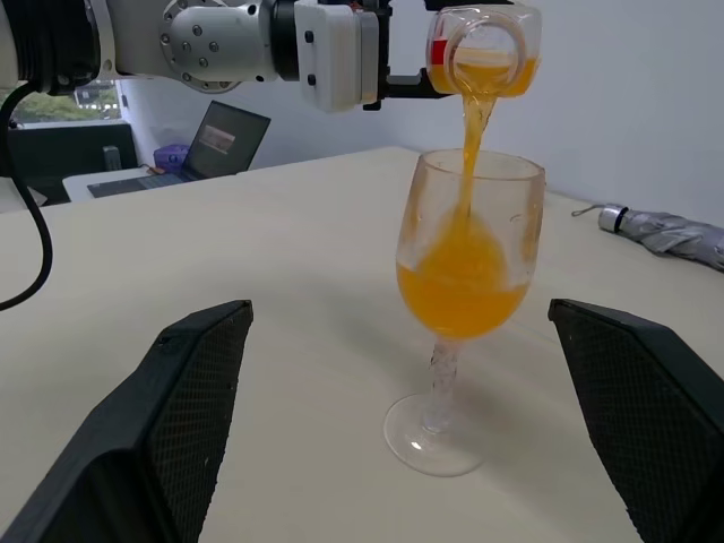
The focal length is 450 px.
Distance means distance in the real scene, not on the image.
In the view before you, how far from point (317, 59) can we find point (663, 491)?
23.4cm

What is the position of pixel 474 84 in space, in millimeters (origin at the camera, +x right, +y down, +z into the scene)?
(62, -98, 232)

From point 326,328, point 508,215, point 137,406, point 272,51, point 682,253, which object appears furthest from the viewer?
point 682,253

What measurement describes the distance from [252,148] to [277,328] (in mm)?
769

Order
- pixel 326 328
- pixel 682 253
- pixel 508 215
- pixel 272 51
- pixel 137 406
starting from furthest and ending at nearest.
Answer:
pixel 682 253, pixel 326 328, pixel 272 51, pixel 508 215, pixel 137 406

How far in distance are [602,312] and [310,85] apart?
8.20 inches

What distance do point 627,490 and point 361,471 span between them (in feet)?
0.675

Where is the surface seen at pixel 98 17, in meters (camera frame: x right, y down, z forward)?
(-0.148, -0.147, 0.254)

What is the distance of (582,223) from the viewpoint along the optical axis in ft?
2.020

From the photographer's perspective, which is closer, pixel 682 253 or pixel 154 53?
pixel 154 53

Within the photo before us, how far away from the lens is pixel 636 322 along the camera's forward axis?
3.10 inches

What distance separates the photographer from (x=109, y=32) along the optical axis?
261mm

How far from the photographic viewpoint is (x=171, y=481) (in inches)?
2.47

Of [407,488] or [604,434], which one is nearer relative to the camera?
[604,434]

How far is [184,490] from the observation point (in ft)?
0.217

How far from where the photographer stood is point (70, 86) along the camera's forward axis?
0.265 meters

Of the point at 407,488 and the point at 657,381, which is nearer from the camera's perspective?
the point at 657,381

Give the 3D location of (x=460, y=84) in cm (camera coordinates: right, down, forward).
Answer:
(5.6, -9.9, 23.5)

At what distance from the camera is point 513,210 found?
205mm

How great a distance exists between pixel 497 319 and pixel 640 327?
159 millimetres

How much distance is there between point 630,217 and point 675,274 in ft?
0.335

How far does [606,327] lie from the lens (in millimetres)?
82

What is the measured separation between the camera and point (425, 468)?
0.262 meters
